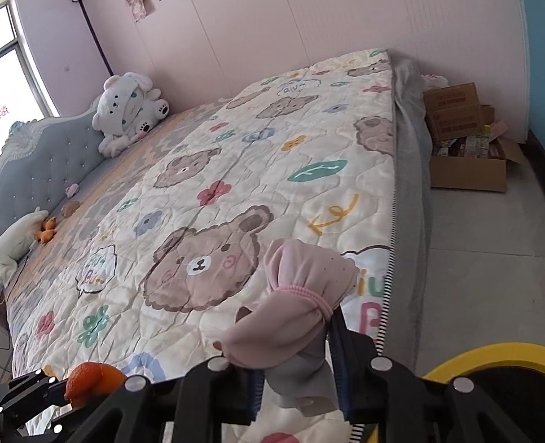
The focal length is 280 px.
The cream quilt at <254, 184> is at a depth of 0.535 metres.
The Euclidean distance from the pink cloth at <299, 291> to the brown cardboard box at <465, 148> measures 1.404 metres.
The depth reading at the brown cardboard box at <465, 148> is 1.079 metres.
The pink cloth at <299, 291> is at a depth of 0.101 metres.
